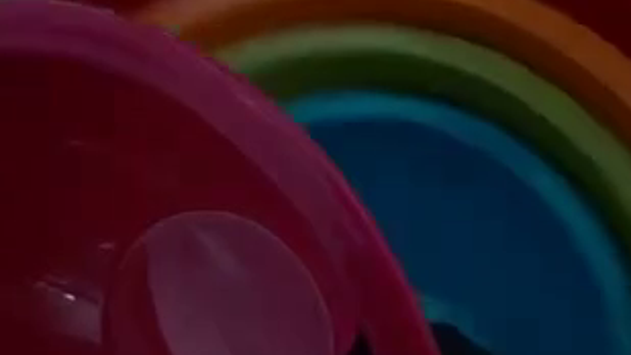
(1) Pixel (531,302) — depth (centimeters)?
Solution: about 15.1 cm
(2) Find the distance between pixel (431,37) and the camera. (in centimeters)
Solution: about 16.3 cm
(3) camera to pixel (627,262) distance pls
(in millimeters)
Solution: about 133 mm
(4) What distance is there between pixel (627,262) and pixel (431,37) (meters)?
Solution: about 0.070 m
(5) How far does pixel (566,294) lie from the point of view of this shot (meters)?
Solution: about 0.144 m
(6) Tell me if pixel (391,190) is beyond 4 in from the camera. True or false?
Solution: true
